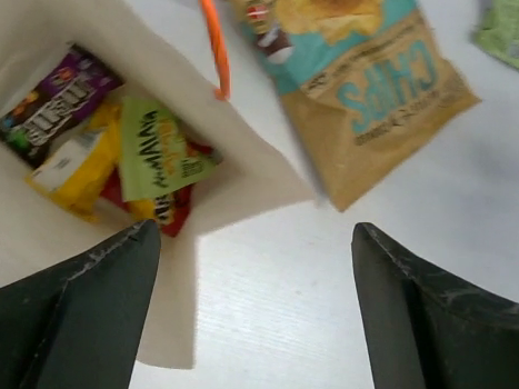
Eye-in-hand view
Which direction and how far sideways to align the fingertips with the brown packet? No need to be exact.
18 centimetres left
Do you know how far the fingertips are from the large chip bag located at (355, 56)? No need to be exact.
approximately 32 centimetres
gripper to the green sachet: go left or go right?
left
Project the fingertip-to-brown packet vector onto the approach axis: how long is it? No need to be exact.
approximately 21 centimetres
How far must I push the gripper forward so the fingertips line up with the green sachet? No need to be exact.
approximately 19 centimetres
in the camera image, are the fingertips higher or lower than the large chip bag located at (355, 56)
lower
